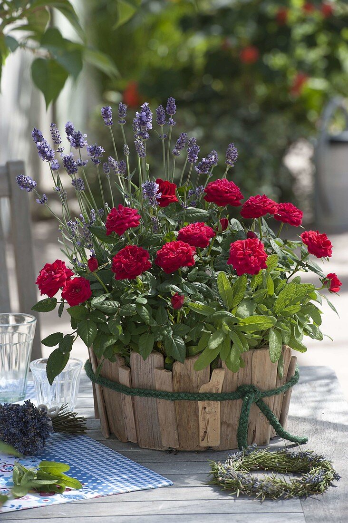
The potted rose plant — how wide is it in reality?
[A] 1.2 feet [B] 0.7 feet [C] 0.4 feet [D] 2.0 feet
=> A
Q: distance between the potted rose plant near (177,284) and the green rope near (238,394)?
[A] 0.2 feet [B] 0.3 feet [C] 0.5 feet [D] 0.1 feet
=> C
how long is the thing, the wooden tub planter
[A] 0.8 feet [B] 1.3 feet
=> A
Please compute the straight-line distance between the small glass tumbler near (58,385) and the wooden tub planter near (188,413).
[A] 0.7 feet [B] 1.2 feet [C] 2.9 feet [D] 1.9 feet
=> A
